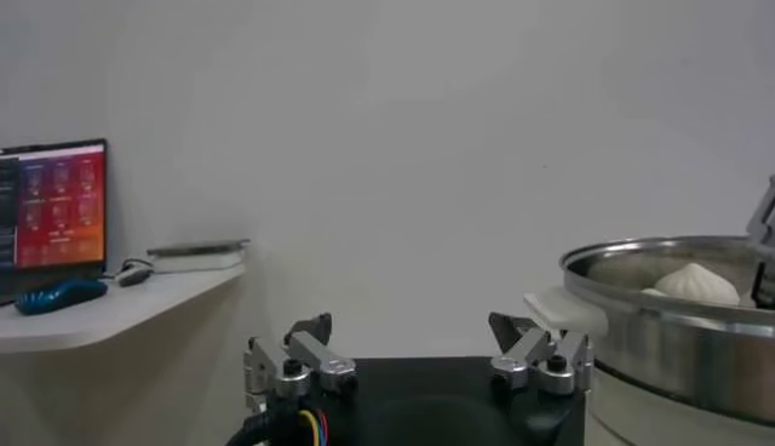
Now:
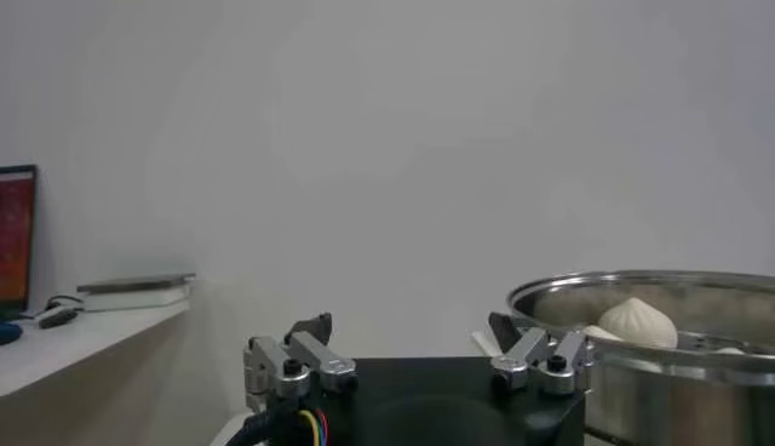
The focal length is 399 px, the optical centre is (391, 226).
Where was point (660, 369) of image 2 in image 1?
[723, 326]
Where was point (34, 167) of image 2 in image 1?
[104, 141]
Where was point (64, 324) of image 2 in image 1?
[139, 283]
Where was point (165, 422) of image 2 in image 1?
[227, 375]
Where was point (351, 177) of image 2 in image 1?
[397, 144]
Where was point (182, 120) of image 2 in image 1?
[234, 92]
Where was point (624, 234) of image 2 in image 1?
[682, 200]
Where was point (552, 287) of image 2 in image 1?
[607, 252]
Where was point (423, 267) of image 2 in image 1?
[469, 233]
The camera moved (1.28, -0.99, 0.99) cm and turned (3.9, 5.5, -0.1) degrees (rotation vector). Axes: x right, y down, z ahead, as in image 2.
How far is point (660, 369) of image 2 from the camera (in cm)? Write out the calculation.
Same point in image 1: (723, 326)
Lens distortion: small
Corrected for the turn = (723, 326) rotated by (-3.9, -5.5, 0.1) degrees = (668, 348)
Disparity in y = 348 − 369 = -21 px
Pixels from centre = 348 − 226 = 122 px
Depth = (focal length × move down − pixels from centre × move ahead) ÷ disparity = (399 × (-0.99) − 122 × 0.99) ÷ (-21) = (-395.01 − 120.78) ÷ (-21) = -515.79 ÷ (-21) = 24.6 cm
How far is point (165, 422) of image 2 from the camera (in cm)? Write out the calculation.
Same point in image 1: (227, 375)
Lens distortion: small
Corrected for the turn = (227, 375) rotated by (-3.9, -5.5, 0.1) degrees = (174, 414)
Disparity in x = 174 − 165 = 9 px, too small to triangulate
Depth by eye ≈ 67.8 cm
